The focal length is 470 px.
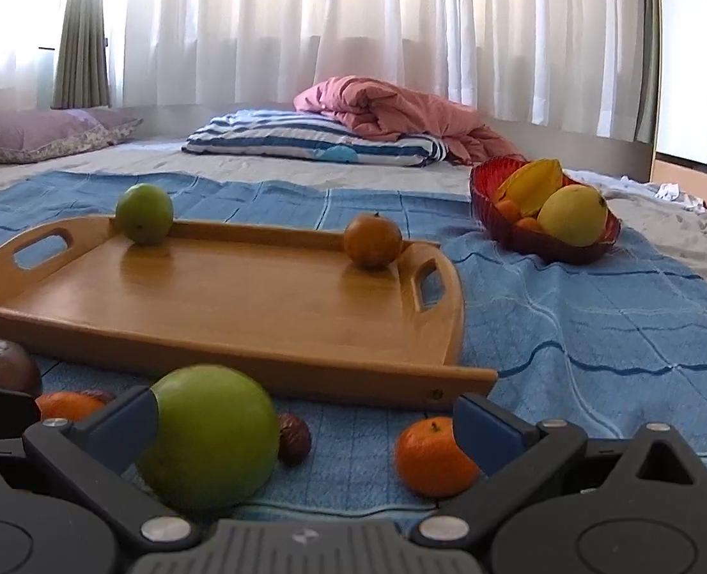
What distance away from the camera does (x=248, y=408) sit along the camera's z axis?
0.545 ft

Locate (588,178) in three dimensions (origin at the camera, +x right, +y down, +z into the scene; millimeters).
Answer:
(754, -339, 1364)

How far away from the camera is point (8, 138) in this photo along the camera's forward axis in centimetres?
111.4

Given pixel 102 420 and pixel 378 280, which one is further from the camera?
pixel 378 280

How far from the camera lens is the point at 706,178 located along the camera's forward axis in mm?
1176

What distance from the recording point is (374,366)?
0.239 m

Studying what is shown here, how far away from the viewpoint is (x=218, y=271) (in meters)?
0.395

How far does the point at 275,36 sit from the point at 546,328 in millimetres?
1683

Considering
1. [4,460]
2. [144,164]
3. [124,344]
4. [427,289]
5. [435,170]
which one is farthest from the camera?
[435,170]

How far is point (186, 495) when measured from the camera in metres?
0.152

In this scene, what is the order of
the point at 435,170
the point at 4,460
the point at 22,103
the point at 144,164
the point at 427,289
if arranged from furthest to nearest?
the point at 22,103 > the point at 435,170 > the point at 144,164 > the point at 427,289 > the point at 4,460

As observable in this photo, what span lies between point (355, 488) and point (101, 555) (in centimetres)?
15.3

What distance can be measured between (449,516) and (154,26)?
2.027m

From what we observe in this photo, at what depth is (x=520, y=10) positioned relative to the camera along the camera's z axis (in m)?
1.537

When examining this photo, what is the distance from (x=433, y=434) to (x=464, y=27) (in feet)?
5.749

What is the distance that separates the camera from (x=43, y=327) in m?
0.240

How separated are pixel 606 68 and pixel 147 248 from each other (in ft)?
6.106

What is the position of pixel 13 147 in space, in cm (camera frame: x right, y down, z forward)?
(-99.2, -41.3, 110.1)

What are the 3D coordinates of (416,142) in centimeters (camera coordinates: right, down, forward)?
(16.8, -37.4, 119.9)

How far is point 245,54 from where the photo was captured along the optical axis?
1.633 metres

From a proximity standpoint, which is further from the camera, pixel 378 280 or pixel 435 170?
pixel 435 170

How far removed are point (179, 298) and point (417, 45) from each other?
1632 millimetres

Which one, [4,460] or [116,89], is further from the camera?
[116,89]
